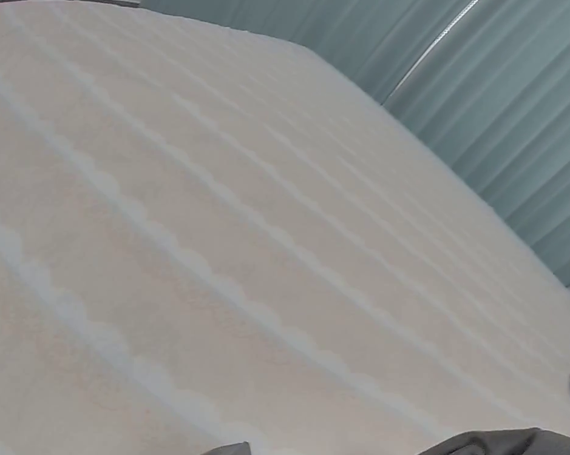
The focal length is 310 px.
Give me the depth of the surface at x=212, y=266.
(1) 21.6 centimetres
(2) 11.0 centimetres
1
How far does the surface at x=326, y=54 sit from the surface at x=400, y=398?
(1) 546.4 centimetres
(2) 155.4 centimetres
(3) 82.9 centimetres
(4) 291.4 centimetres
2
does the surface at x=326, y=54 sit further than 100 centimetres away from the lens
(1) Yes
(2) No
1
Distance from the surface at x=212, y=266 to the surface at x=498, y=420?
(1) 232.1 centimetres
(2) 28.9 centimetres
(3) 57.9 centimetres
(4) 115.9 centimetres
2
whats closer to the camera the surface at x=400, y=398 or the surface at x=219, y=438
(1) the surface at x=400, y=398
(2) the surface at x=219, y=438
2
What depth would a depth sensor at the camera report for the surface at x=498, y=420?
(1) 21.2 centimetres
(2) 2.0 centimetres
(3) 4.4 centimetres
(4) 9.6 centimetres
1
